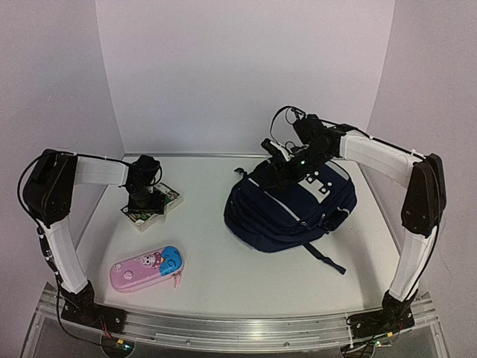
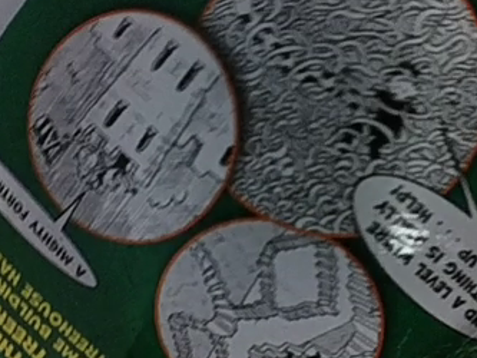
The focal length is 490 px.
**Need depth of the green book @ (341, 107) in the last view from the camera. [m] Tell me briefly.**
About 0.082m.

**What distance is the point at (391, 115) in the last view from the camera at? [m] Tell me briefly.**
Close to 0.080m.

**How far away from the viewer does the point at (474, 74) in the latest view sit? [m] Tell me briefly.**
0.076m.

